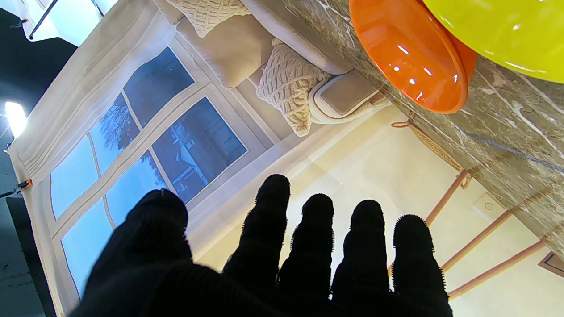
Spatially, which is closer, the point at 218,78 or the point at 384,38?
the point at 384,38

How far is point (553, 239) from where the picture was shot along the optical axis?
349mm

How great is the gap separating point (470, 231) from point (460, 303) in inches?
4.73

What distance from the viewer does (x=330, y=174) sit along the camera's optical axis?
51.0 centimetres

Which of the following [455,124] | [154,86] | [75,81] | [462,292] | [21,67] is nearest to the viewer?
[455,124]

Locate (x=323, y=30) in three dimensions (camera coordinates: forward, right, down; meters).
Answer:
(0.531, 0.090, -0.278)

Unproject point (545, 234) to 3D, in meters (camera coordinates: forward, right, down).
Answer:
(0.356, 0.403, 0.116)

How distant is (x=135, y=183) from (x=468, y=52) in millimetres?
730

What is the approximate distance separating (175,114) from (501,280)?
2.557 feet

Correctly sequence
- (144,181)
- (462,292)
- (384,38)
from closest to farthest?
1. (384,38)
2. (462,292)
3. (144,181)

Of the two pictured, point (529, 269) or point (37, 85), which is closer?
point (529, 269)

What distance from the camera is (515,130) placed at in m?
0.250

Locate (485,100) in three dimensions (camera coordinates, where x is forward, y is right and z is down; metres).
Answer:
(0.256, 0.217, -0.062)

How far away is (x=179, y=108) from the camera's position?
26.52 inches

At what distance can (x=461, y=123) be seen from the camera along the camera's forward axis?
33.6 cm

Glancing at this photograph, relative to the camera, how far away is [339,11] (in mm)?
394

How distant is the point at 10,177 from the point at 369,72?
2.962 meters

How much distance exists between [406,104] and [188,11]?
0.694m

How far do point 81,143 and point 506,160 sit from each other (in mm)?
1064

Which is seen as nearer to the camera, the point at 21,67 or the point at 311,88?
the point at 311,88

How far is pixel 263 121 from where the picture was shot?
0.596 m

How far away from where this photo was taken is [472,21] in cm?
13.6

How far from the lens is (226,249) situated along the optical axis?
518 mm
